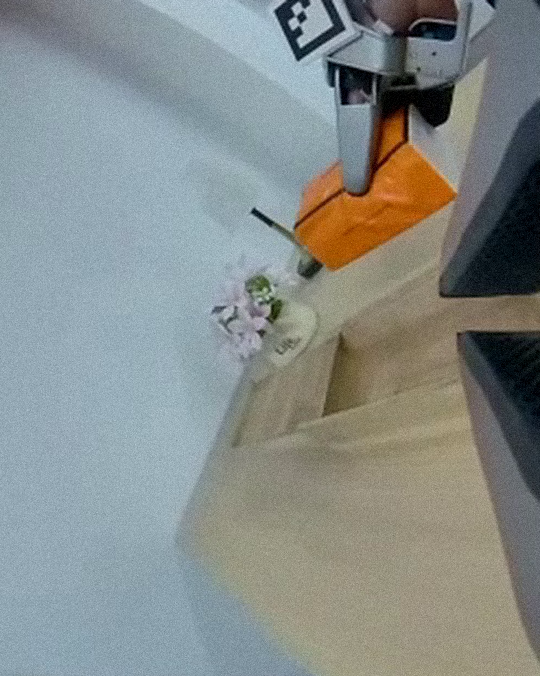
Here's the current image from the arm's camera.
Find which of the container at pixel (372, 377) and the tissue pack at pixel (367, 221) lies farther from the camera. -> container
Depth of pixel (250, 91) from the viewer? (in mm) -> 1026
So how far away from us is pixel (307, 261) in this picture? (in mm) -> 775
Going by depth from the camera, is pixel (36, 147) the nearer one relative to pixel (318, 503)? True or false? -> False
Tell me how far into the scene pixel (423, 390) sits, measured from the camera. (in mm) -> 196
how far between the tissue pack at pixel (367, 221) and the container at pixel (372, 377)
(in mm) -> 169
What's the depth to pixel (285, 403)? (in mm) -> 382
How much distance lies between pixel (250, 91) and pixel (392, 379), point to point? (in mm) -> 1192
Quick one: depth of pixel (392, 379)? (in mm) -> 333
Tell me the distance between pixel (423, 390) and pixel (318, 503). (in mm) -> 221
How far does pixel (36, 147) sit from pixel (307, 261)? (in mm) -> 863
